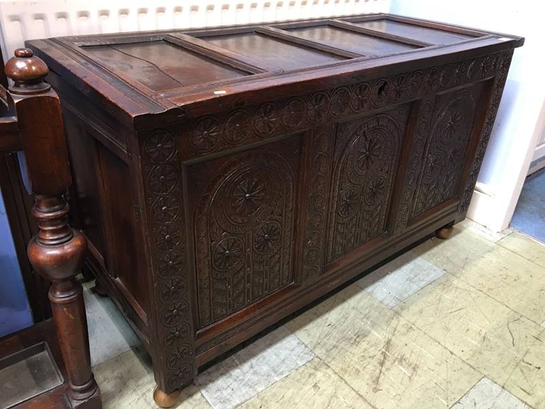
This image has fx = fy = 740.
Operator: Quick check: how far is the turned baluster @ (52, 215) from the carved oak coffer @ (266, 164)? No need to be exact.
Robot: Roughly 0.5 meters.
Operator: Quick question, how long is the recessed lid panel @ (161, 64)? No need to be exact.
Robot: Roughly 0.4 meters.
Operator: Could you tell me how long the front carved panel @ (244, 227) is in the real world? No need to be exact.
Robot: Roughly 0.4 meters.
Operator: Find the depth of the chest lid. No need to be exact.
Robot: Roughly 1.7 meters.
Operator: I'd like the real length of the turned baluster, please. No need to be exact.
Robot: Roughly 0.7 meters.
